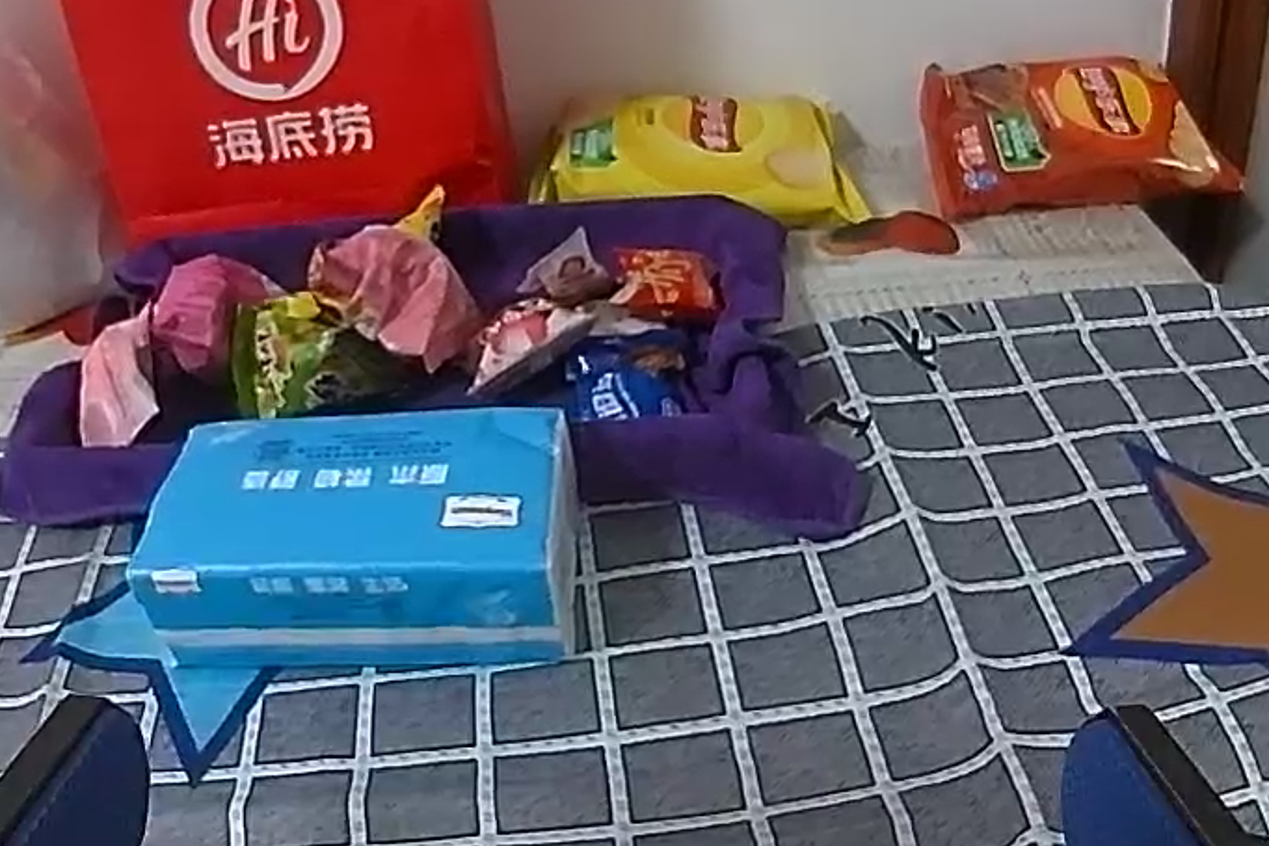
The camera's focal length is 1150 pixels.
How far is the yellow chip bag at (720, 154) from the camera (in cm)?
65.9
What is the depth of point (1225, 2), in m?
0.64
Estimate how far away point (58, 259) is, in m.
0.62
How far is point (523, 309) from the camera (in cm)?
52.5
